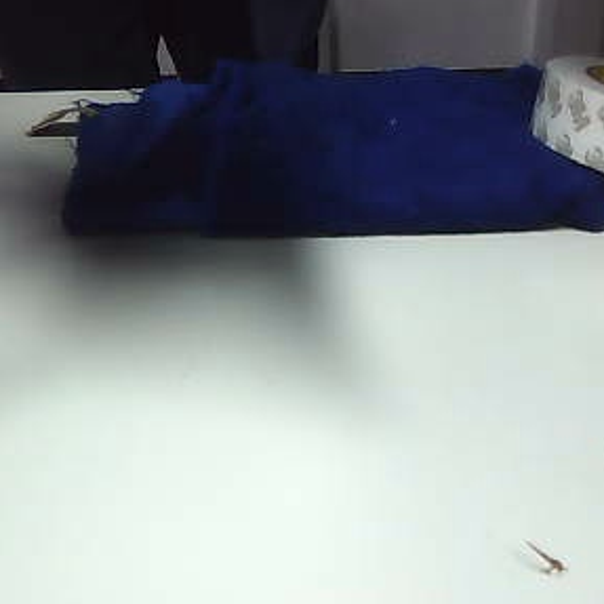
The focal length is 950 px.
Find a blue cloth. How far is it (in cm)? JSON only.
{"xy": [264, 148], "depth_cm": 36.3}
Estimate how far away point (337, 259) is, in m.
0.321
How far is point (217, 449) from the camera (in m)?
0.231
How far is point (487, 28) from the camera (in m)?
3.245
